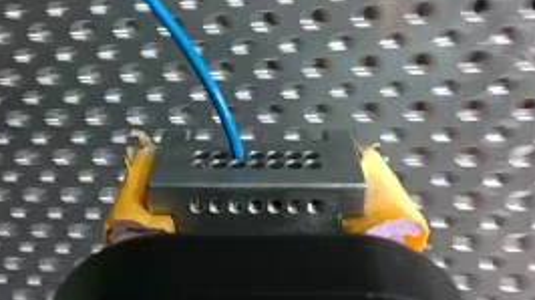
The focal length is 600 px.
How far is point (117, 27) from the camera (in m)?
0.258
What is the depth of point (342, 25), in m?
0.238
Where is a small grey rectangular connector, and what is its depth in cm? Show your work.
Position in the image: (288, 190)
Opposite edges: (149, 182), (365, 182)
Span in pixels = 365 - 149 = 216 px
Real span ≈ 4.3 cm
Distance = focal length × real span / span in pixels = 600 × 4.3 / 216 = 11.9 cm
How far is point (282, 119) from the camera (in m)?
0.257
